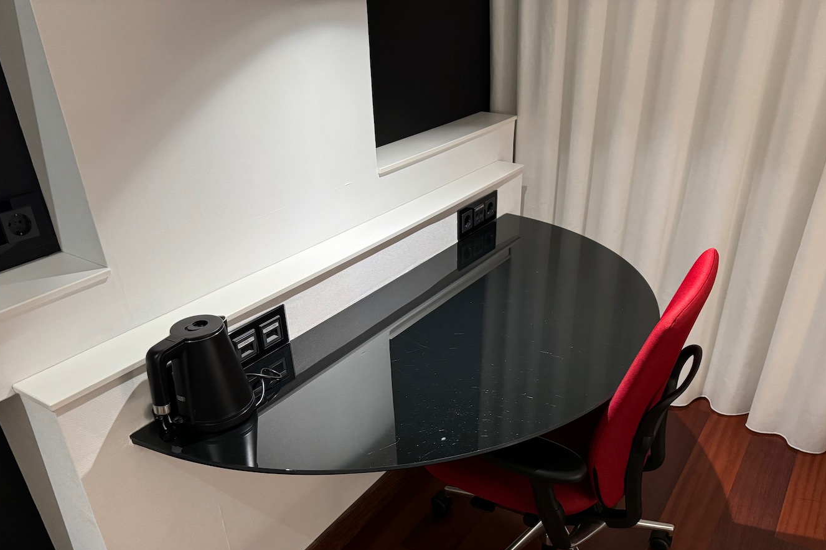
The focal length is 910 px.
Determine whether the black electric kettle at pixel <198, 377> is narrower than 1.6 ft.
yes
For the glossy desk surface at pixel <448, 359> and the black electric kettle at pixel <198, 377>, which is farther from the camera?
glossy desk surface
what length is the kettle lid at pixel <197, 328>
Use feet.
0.3
Along the viewing direction, how far away is the red seat cushion at pixel <508, 485> in feet?
6.6
Report the depth value at the kettle lid at pixel <197, 328>. Use feet.
5.6
